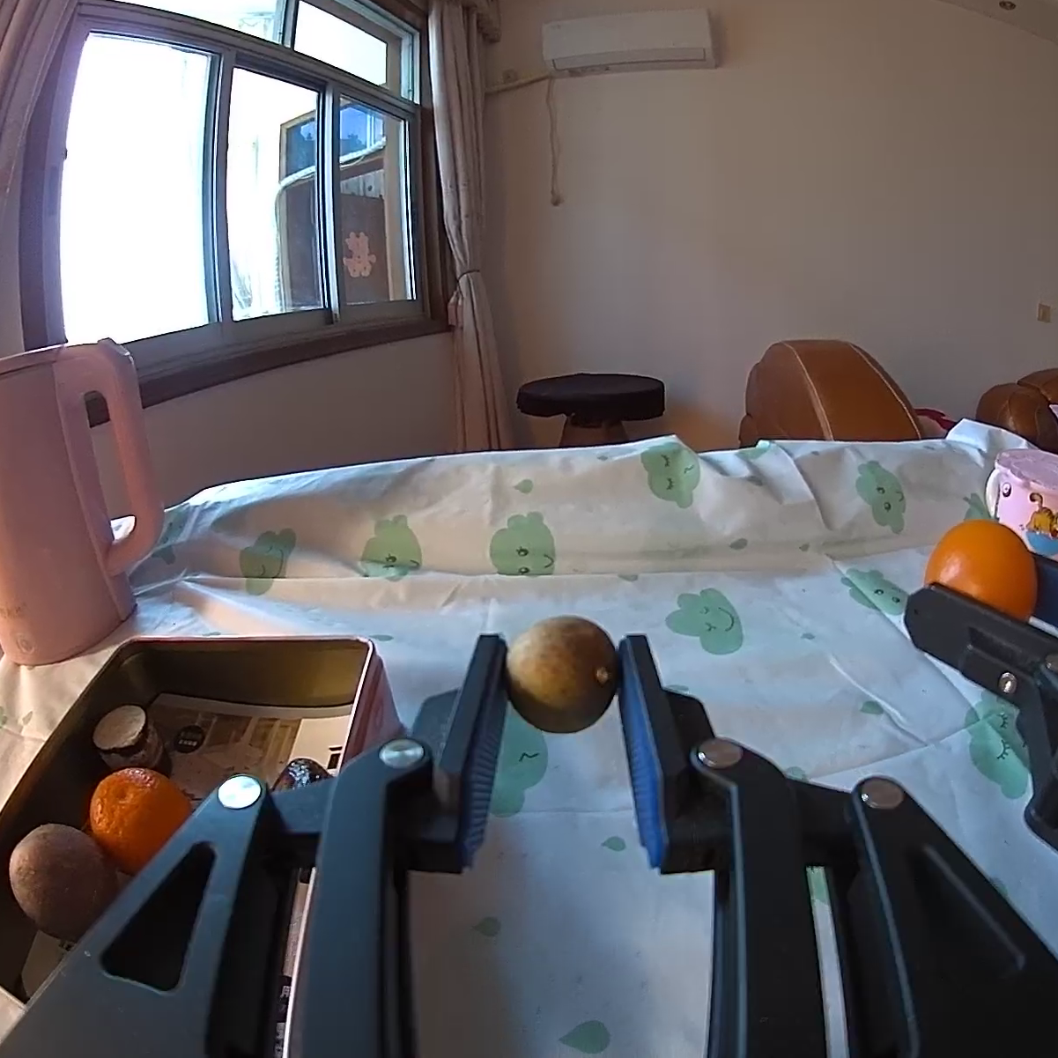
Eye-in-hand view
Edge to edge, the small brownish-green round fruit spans 0.9 inches.
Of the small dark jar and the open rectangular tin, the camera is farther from the open rectangular tin.
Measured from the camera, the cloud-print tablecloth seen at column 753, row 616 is 11.9 inches away.
